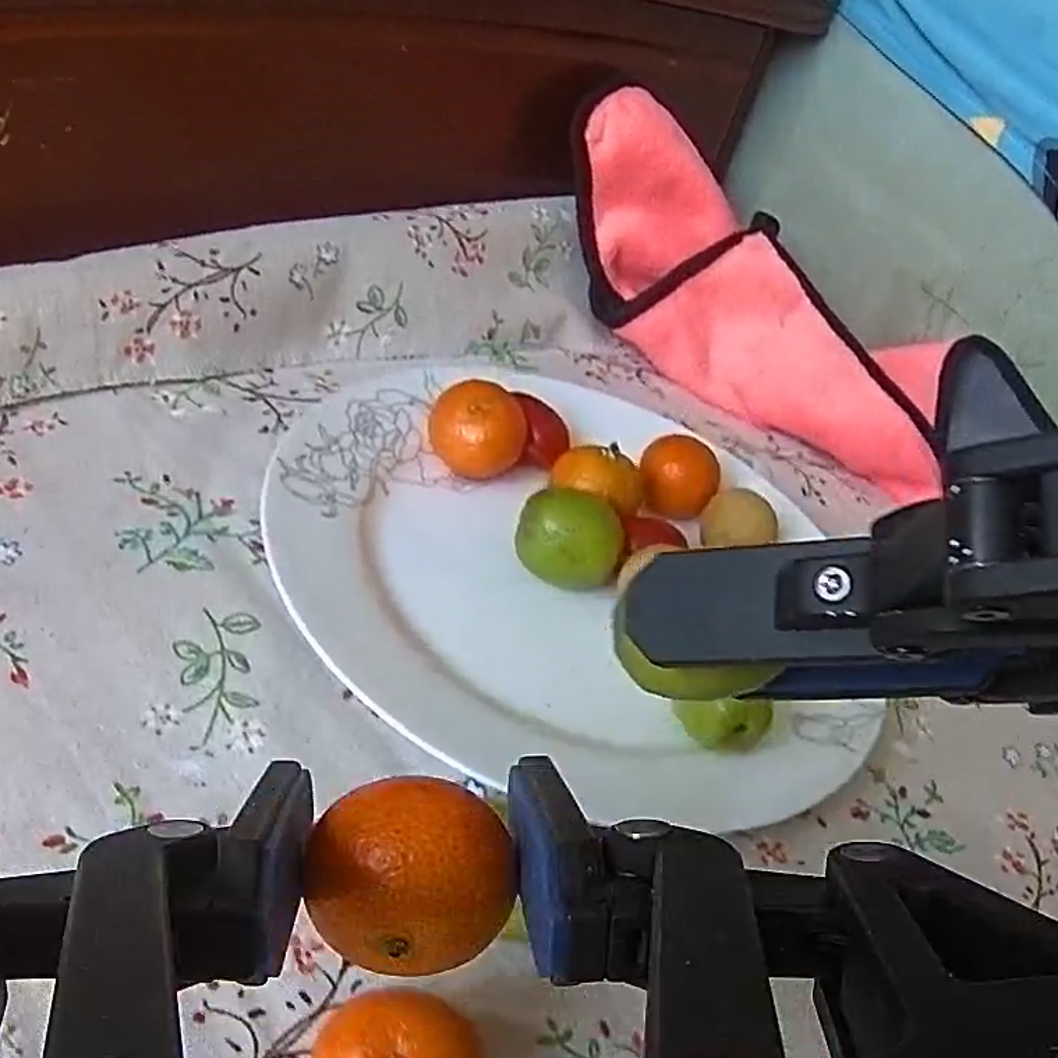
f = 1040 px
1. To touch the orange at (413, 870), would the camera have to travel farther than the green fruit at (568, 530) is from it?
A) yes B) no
B
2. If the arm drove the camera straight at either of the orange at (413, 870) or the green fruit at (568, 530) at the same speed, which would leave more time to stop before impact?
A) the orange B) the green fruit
B
